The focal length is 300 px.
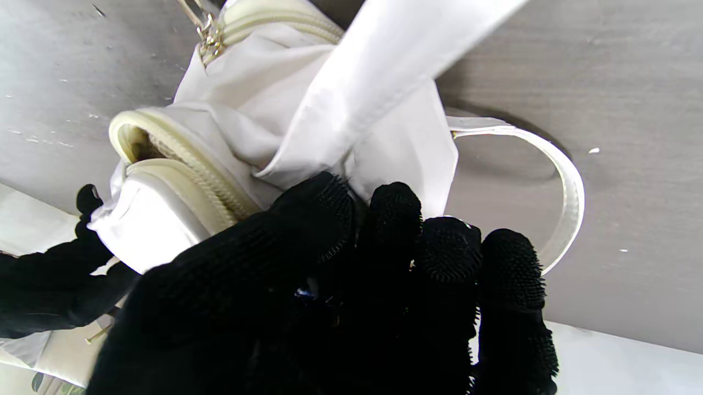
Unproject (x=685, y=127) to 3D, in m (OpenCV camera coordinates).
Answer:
(0.139, -0.033, 0.119)

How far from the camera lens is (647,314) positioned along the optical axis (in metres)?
0.33

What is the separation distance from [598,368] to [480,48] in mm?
539

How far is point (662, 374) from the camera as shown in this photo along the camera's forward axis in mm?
414

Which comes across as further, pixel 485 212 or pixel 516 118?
pixel 485 212

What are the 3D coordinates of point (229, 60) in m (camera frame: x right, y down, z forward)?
(-0.048, -0.062, 0.125)

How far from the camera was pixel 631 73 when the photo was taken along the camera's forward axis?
10.7 cm

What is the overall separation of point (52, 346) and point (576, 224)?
2.501 feet

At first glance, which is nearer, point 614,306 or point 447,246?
point 447,246

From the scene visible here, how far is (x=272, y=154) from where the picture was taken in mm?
121

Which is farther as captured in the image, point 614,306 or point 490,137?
point 614,306

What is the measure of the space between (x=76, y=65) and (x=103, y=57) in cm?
3.6

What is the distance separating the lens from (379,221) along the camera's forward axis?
0.342 feet

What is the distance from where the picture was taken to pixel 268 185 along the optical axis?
0.12 m

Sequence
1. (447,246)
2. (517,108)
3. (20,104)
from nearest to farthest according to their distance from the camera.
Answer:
(447,246) < (517,108) < (20,104)

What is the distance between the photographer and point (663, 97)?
0.11m

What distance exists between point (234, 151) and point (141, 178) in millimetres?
35

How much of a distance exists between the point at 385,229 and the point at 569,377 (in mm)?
521

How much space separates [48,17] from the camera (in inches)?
6.61

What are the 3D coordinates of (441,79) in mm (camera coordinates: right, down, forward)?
(43, -58, 133)

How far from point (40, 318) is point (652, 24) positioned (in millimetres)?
338

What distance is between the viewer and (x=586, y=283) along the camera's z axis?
0.977ft

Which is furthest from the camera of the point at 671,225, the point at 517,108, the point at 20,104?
the point at 20,104
